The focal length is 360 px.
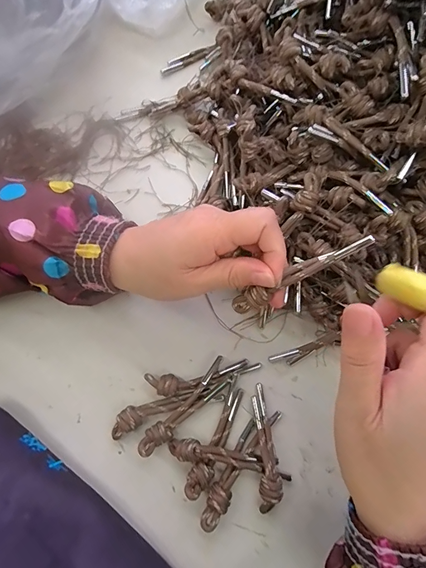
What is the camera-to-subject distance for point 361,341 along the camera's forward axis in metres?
0.169

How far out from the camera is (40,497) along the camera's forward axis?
22.5 cm

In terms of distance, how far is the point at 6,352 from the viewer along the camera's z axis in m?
0.297

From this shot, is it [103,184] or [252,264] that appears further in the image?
[103,184]

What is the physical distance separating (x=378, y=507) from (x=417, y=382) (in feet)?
0.207

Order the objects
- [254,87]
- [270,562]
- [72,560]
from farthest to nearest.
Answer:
[254,87] > [270,562] > [72,560]

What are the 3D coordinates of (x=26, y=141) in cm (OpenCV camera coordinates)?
(-17.9, -13.7, 34.9)

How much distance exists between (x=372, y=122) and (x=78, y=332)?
282mm

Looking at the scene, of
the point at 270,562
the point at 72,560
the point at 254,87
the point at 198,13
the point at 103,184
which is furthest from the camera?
the point at 198,13

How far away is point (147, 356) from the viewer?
29.3 cm

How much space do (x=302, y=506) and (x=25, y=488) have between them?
18.6 centimetres

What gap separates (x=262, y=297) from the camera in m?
0.230

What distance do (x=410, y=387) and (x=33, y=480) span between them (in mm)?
228

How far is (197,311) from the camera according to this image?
302 millimetres

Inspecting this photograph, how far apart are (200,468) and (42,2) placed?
362mm

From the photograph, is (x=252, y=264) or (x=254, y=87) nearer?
(x=252, y=264)

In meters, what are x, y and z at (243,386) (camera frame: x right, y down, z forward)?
(0.023, 0.080, 0.283)

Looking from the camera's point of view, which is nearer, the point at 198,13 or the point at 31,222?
the point at 31,222

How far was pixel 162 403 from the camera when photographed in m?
0.277

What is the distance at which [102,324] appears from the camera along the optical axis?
30.4 cm

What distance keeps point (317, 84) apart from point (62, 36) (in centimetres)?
21.3

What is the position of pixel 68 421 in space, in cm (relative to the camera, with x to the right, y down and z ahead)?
(-11.1, 10.5, 27.9)

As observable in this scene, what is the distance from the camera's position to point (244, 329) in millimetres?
298
